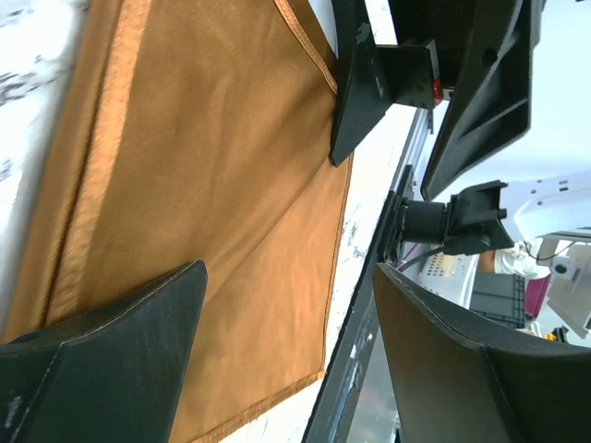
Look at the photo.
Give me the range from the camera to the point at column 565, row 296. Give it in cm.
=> 89 cm
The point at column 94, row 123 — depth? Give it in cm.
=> 10 cm
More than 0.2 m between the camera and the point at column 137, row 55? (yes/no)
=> no
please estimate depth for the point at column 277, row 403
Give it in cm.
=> 23 cm
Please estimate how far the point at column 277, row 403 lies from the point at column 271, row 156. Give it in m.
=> 0.16 m
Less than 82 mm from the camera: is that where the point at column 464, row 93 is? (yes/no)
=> no
